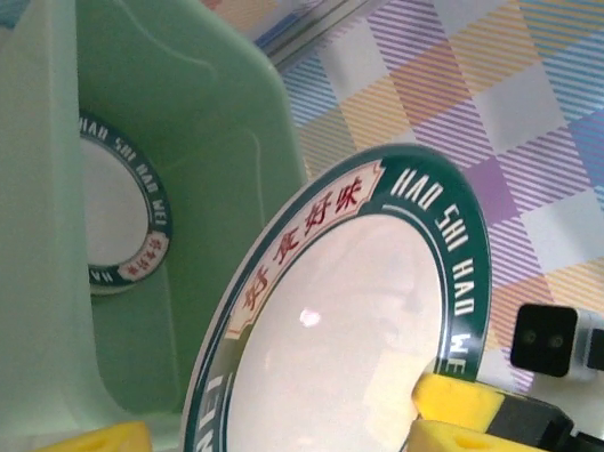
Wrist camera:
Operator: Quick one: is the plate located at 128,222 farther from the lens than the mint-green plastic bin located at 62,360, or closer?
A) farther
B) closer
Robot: A
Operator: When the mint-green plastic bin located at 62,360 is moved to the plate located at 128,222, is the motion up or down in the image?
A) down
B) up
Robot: B
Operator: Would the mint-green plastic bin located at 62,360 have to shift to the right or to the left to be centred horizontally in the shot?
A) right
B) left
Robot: A
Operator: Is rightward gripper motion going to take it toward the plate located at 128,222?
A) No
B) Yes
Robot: A
